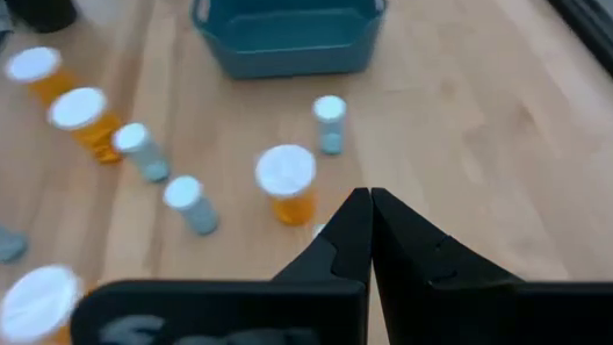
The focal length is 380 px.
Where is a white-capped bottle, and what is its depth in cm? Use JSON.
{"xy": [135, 143], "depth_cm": 31.0}
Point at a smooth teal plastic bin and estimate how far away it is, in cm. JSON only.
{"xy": [289, 6], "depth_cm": 48.8}
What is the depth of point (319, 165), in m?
0.362
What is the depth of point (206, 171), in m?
0.363
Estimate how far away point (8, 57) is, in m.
0.466
